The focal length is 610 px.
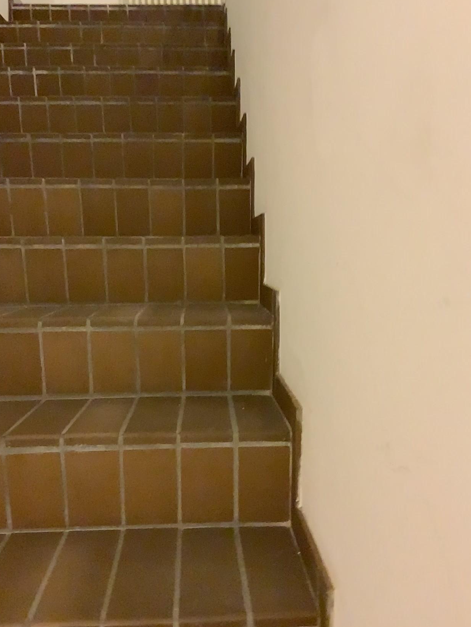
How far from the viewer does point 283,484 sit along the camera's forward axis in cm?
114

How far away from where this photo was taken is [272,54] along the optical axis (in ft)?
4.85

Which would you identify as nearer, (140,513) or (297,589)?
(297,589)

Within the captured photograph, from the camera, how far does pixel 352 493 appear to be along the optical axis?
0.76 meters

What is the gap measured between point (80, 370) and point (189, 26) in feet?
8.25

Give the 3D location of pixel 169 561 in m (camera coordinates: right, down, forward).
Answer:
(-0.11, 0.41, 1.02)

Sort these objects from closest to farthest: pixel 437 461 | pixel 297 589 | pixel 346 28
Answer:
1. pixel 437 461
2. pixel 346 28
3. pixel 297 589

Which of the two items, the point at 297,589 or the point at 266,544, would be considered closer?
the point at 297,589

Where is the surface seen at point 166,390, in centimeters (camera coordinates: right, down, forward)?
(-16, 18, 139)

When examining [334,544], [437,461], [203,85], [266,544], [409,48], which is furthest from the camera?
[203,85]

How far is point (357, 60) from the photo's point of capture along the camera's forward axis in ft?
2.34

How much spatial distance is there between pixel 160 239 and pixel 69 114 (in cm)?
99

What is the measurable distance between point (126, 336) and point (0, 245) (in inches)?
20.5

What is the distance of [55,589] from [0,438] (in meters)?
0.31

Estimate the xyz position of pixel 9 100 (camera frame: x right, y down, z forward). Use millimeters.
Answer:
(-892, -845, 2407)

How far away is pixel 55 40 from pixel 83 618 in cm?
284

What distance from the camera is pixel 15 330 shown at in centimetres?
136

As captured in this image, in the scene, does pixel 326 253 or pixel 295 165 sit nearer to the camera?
pixel 326 253

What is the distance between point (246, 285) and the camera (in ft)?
5.46

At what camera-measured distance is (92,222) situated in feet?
6.08

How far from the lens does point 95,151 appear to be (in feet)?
7.07

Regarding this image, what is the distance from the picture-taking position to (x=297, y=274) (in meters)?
1.12

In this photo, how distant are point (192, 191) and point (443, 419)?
5.28 ft
